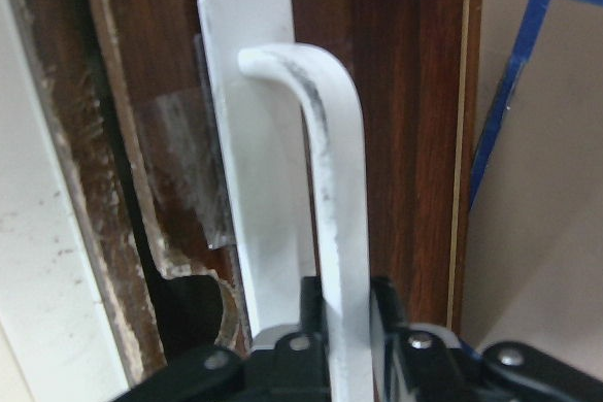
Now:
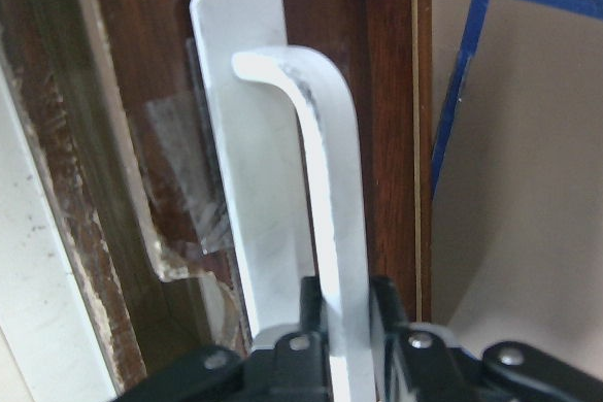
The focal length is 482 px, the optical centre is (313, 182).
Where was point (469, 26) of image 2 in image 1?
[525, 28]
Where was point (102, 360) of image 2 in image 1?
hidden
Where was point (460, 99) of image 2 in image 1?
[508, 107]
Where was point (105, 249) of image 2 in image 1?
[141, 275]
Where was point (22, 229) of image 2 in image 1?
[46, 253]
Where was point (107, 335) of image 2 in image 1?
[139, 370]
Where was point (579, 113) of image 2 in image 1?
out of view
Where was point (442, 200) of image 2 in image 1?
[481, 213]
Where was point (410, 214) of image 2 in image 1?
[447, 228]
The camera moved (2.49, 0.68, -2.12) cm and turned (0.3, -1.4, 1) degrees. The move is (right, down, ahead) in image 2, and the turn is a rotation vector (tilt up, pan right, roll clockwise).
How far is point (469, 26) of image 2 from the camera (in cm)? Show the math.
Match in image 1: (525, 28)
Lens distortion: small
Without the rotation = (525, 28) rotated by (-0.3, 1.4, -1) degrees = (536, 25)
Parallax in x = 536 − 469 = 67 px
Pixels from centre = 536 − 313 = 223 px
Depth = (focal length × move right − pixels from centre × move ahead) / parallax = (482 × 2.49 − 223 × (-2.12)) / 67 = (1200.18 − (-472.76)) / 67 = 1672.94 / 67 = 25.0 cm
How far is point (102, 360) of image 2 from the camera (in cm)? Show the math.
Match in image 1: hidden, so can't triangulate
Depth ≈ 19.2 cm
